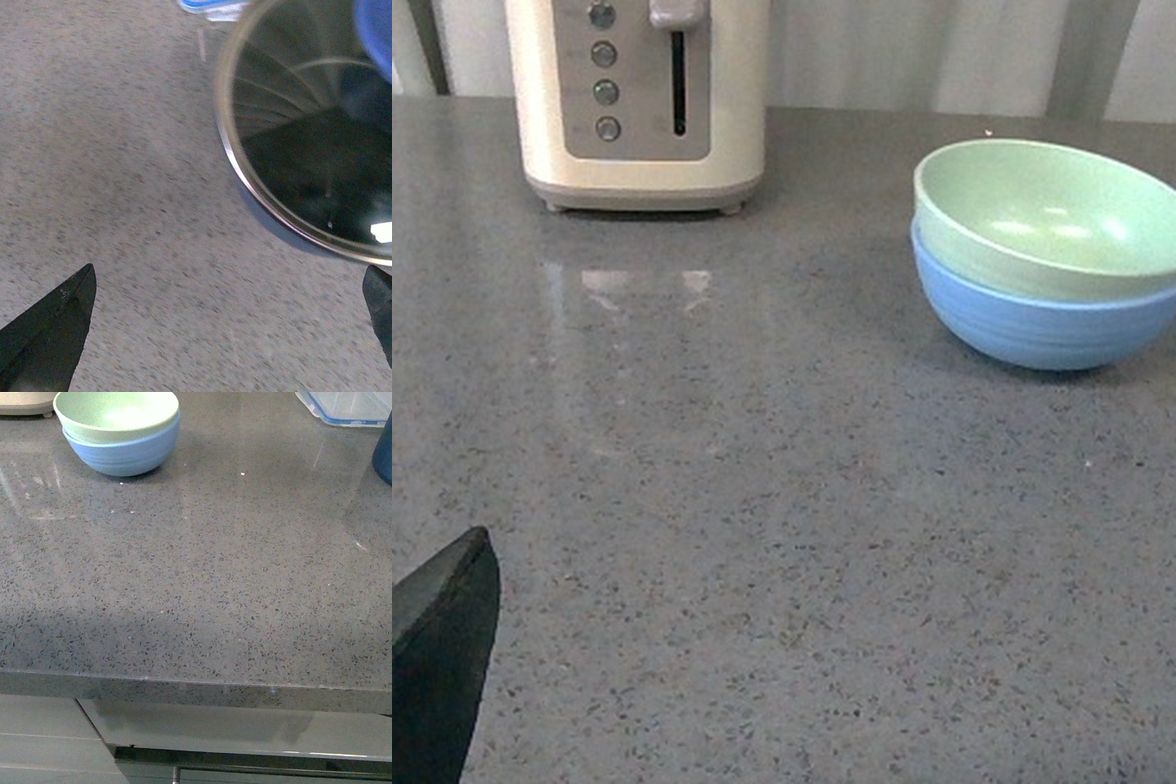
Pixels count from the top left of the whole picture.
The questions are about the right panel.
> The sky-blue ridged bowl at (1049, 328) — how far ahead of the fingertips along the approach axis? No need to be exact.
27 centimeters.
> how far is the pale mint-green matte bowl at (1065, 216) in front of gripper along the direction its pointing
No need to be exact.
39 centimeters.
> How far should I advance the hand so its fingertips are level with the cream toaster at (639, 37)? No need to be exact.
44 centimeters.
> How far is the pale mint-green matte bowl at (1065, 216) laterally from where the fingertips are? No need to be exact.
15 centimeters to the right.
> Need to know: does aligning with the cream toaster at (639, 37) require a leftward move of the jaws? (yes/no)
Yes.
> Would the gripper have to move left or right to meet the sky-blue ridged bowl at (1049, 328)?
Right.
